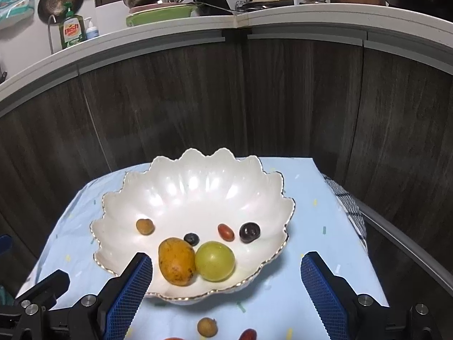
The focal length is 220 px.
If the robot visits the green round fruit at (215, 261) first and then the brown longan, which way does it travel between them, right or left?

left

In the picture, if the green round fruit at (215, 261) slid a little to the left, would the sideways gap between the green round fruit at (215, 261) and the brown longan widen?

no

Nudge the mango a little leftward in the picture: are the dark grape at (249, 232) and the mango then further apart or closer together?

further apart

